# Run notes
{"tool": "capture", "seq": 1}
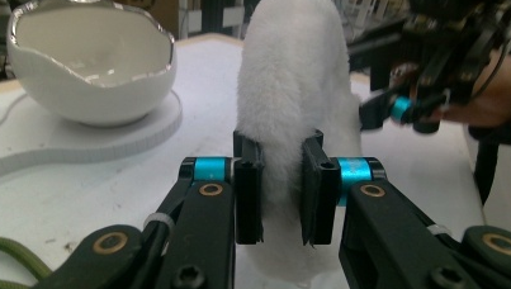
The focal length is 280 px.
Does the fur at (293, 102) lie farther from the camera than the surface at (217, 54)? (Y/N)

N

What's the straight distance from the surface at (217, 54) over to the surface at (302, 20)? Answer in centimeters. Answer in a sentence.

That's roughly 47.7 cm.

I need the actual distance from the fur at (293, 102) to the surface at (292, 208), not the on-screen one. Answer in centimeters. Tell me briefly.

Around 4.0 cm, point to point.

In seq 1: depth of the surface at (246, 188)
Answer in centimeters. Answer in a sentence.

It's roughly 8.7 cm from the lens.

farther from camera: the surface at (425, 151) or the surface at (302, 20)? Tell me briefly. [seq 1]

Farther: the surface at (425, 151)

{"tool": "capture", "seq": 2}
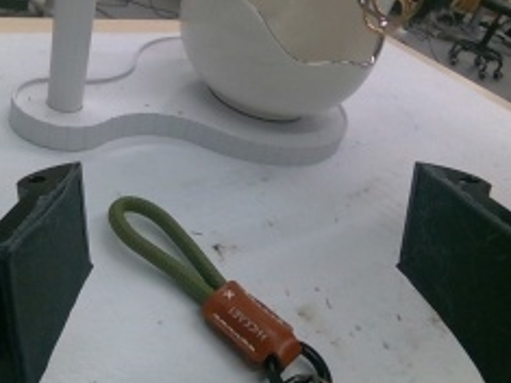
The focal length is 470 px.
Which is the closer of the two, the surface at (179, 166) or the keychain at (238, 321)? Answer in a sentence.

The keychain at (238, 321) is closer to the camera.

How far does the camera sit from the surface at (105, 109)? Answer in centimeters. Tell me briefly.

Somewhere near 26.9 cm.

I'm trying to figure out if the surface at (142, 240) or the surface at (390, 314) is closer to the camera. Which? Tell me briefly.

Closer: the surface at (142, 240)

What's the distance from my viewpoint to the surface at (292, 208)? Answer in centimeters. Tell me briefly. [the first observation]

Somewhere near 10.0 cm.

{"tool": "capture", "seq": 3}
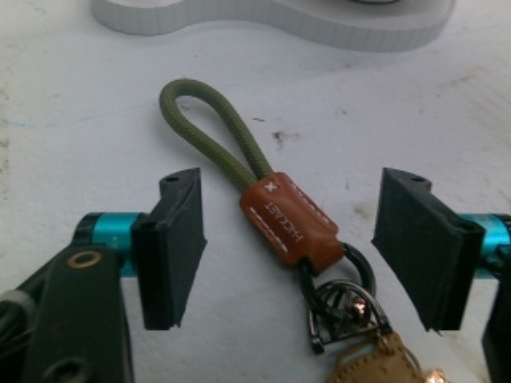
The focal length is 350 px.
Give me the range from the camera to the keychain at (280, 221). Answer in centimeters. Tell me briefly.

About 12.0 cm.

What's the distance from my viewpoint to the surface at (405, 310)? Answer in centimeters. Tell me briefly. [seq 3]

Estimated at 11.9 cm.

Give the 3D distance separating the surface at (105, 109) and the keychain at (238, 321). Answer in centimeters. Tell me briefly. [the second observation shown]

~15.3 cm

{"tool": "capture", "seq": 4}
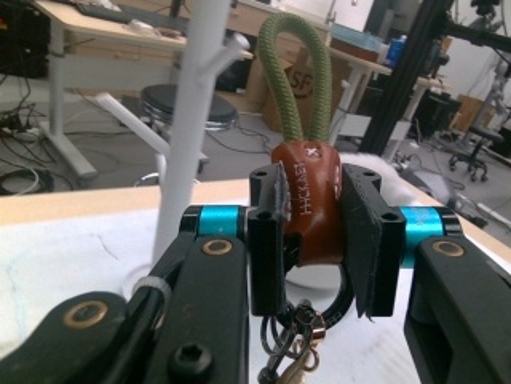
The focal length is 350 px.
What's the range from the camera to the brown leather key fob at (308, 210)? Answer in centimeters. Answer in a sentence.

The brown leather key fob at (308, 210) sits about 9.9 cm away.

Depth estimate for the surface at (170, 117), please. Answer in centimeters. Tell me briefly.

103.8 cm.

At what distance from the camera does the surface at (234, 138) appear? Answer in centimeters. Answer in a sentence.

It's 242.3 cm away.

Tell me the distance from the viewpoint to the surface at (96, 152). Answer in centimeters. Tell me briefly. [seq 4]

Looks like 176.6 cm.

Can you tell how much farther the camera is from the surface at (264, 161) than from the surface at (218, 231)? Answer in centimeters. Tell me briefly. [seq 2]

About 6.7 cm.

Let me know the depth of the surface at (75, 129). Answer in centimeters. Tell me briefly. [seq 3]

Around 14.7 cm.

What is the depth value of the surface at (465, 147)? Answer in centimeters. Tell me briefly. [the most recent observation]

Close to 364.0 cm.

